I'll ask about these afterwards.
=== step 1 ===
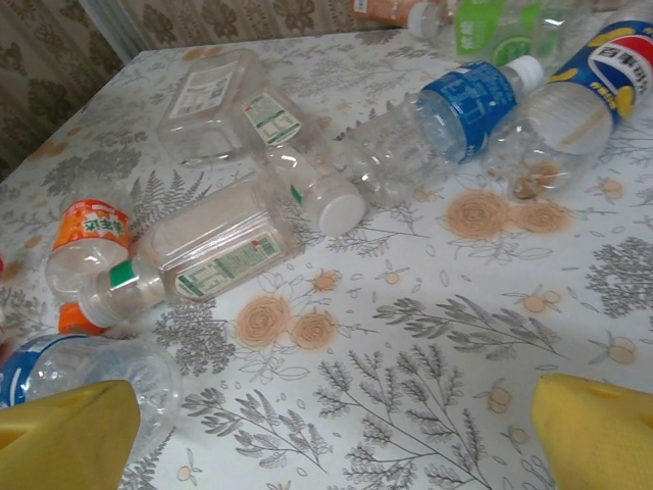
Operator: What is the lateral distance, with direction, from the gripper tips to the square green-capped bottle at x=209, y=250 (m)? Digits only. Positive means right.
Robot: -0.082
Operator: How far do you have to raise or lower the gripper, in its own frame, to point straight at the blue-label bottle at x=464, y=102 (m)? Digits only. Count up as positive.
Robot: 0.045
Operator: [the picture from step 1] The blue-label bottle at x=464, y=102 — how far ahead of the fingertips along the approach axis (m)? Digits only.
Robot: 0.219
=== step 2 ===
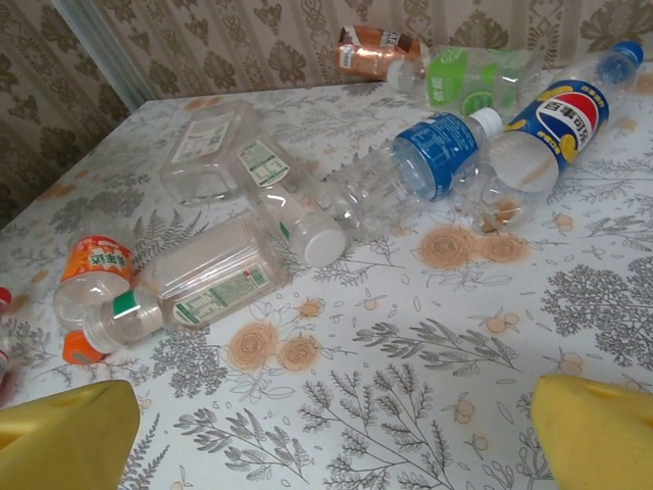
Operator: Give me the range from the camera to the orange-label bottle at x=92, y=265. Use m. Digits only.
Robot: 0.359
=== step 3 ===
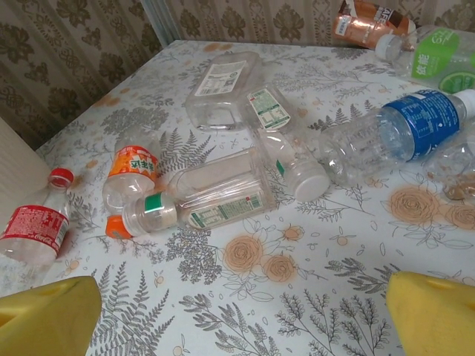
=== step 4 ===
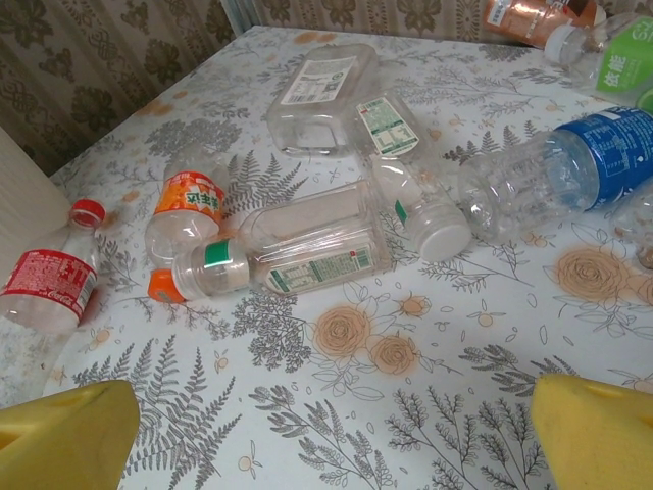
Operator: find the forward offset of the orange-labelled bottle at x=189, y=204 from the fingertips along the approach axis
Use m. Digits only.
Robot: 0.256
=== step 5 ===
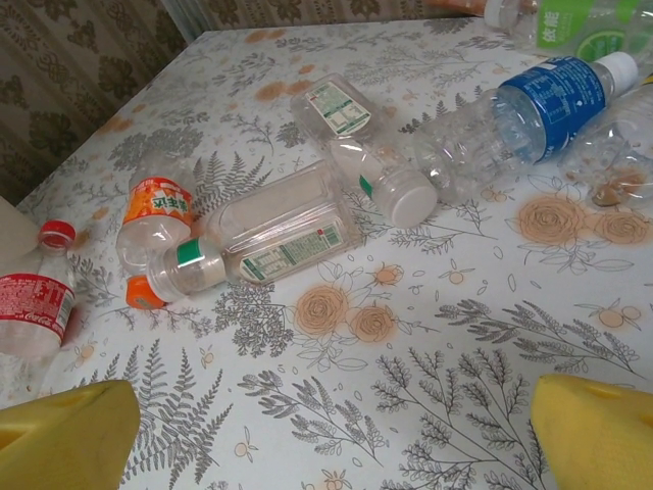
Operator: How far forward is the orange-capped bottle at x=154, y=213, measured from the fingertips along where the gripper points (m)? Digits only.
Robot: 0.253
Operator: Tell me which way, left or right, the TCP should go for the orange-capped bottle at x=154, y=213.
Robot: left
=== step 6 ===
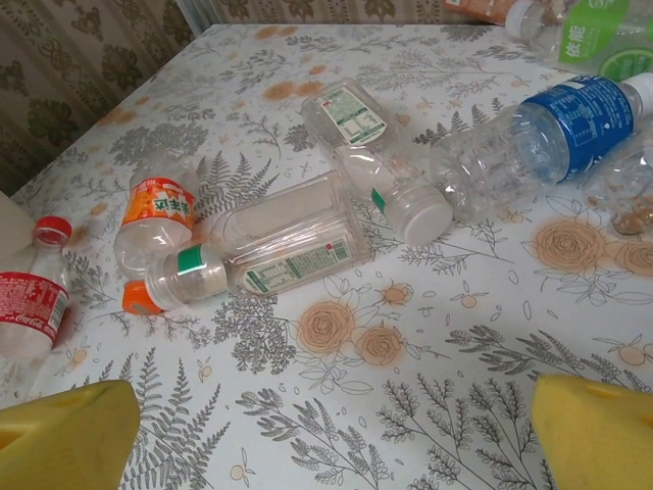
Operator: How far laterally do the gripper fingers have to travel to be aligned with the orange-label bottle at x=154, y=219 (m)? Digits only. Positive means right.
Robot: -0.143
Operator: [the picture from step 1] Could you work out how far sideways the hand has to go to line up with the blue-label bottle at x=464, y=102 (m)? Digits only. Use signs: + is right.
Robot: 0.094
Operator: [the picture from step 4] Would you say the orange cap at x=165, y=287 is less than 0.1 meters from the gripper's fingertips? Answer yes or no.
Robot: No.
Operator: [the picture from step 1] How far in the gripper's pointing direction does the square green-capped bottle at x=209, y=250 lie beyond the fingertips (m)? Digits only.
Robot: 0.178
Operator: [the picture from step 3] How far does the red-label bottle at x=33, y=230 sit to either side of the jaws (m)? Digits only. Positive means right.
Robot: -0.236
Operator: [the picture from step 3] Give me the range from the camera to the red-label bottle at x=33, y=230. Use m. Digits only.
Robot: 0.328
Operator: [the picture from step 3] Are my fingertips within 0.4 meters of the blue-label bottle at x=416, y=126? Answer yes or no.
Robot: Yes.
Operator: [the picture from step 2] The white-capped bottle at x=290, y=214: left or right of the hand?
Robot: left
